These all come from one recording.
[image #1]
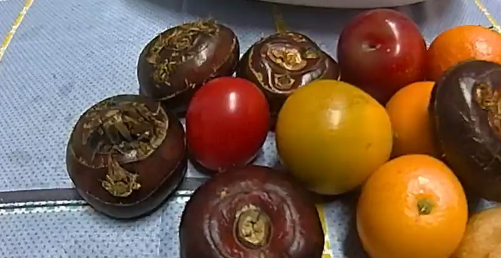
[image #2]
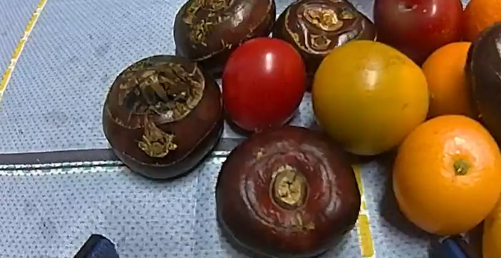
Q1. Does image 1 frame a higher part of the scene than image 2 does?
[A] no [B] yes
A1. B

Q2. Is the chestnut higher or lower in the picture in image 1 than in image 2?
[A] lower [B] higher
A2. A

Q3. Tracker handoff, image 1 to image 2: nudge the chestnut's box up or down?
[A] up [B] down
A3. A

